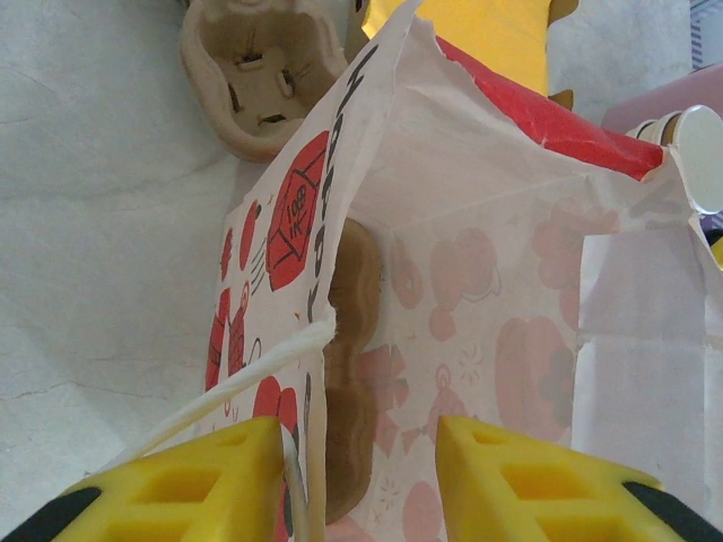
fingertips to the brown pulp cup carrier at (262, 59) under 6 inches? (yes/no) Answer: No.
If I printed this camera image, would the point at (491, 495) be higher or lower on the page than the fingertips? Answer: Lower.
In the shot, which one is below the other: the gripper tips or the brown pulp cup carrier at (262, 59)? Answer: The gripper tips.
